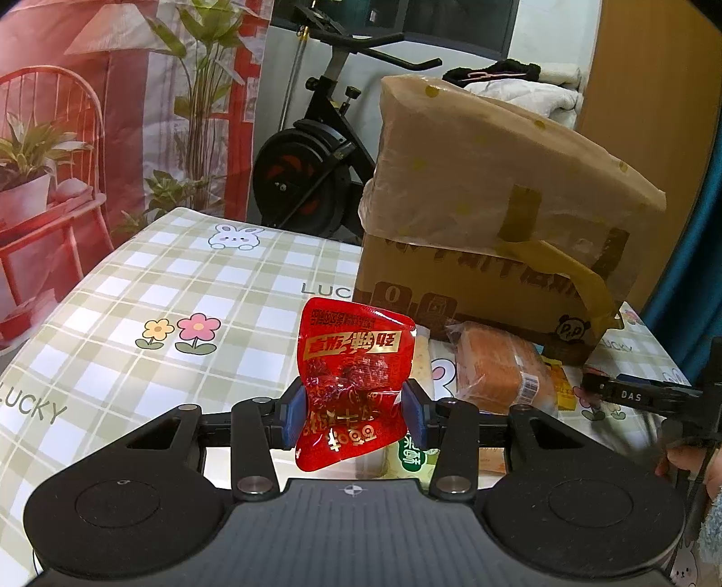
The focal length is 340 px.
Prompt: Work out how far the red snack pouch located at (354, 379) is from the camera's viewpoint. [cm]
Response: 15.0 cm

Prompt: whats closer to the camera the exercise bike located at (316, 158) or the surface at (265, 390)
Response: the surface at (265, 390)

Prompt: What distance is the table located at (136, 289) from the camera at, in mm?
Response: 312 mm

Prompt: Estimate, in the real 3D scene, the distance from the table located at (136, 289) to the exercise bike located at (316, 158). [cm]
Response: 100.8 cm

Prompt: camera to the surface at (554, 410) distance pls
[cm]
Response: 24.2 cm

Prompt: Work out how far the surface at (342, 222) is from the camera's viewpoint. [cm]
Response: 135.1 cm

